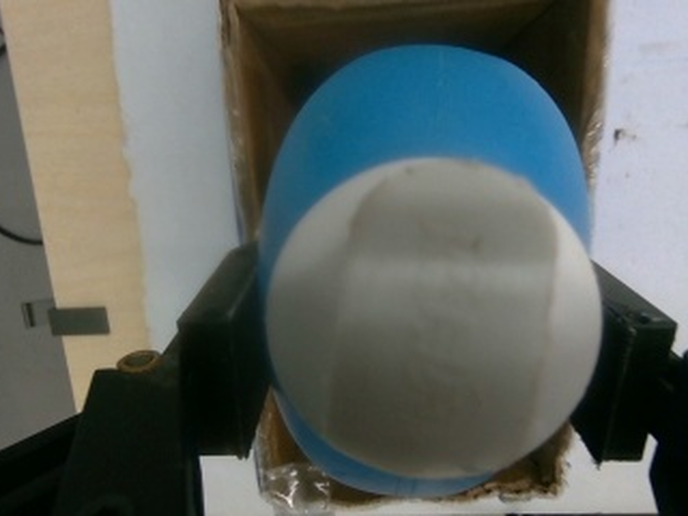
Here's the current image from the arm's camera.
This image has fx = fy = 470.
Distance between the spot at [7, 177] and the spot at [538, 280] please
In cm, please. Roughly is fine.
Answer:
124 centimetres.
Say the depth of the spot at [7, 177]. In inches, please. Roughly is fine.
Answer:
41 inches.
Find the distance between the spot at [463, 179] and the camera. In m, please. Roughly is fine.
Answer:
0.06 metres.
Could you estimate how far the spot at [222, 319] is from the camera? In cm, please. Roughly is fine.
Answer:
7 centimetres.
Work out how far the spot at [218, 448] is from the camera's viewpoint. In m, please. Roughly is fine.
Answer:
0.08 metres.
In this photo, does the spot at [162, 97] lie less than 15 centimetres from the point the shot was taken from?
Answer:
No.
